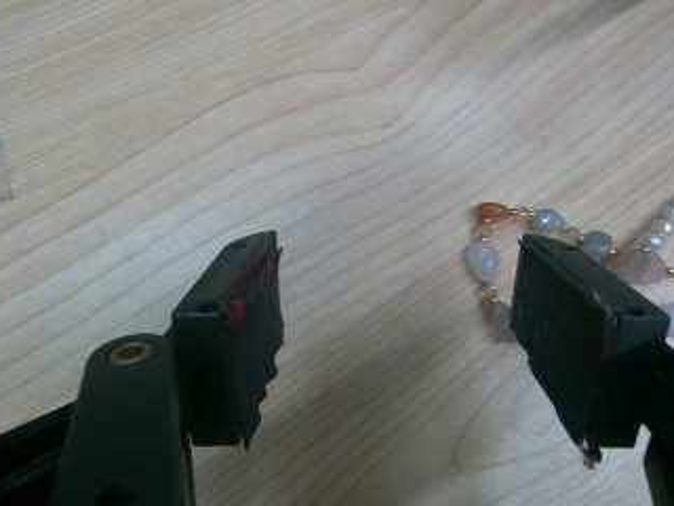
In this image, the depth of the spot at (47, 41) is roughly 16.9 cm.
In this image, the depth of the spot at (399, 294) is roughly 13.4 cm.
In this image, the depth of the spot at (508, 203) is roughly 14.1 cm.
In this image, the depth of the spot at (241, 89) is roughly 15.9 cm.
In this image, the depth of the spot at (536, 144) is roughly 14.6 cm.
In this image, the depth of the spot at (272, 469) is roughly 12.2 cm.
